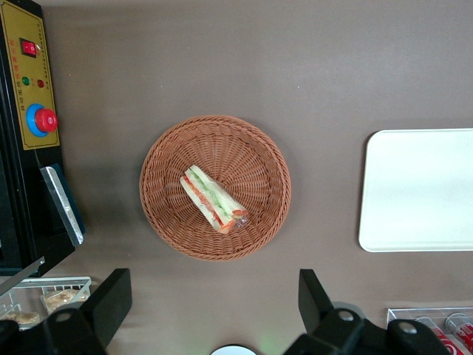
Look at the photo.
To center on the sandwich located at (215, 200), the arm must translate left.
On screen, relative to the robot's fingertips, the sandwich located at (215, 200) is higher.
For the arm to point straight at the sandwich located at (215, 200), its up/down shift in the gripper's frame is 0.041 m down.
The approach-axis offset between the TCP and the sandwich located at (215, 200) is 0.350 m.
